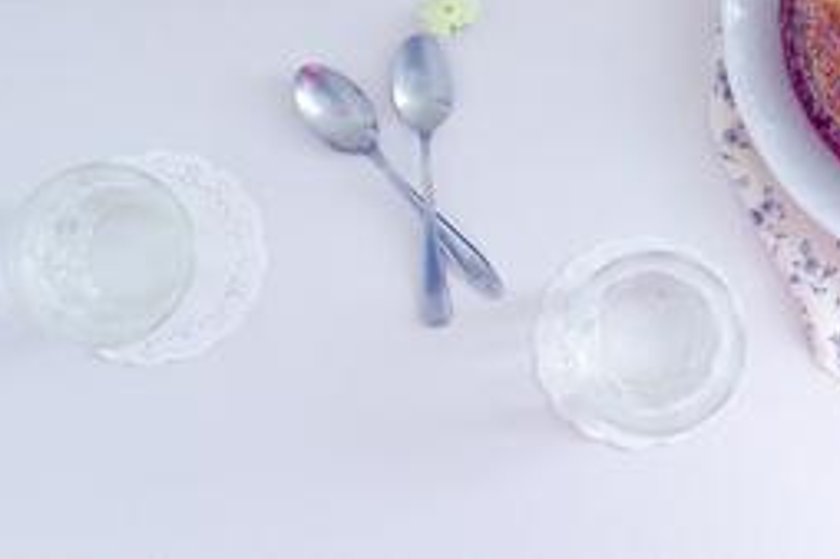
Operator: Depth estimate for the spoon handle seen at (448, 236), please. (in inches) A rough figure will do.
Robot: Approximately 50in.
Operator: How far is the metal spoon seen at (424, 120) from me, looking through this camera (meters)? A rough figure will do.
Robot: It's 1.27m away.
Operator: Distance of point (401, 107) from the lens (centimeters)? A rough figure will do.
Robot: It's about 127cm away.
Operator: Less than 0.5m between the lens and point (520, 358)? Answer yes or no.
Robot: no
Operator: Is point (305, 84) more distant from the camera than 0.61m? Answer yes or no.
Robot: yes
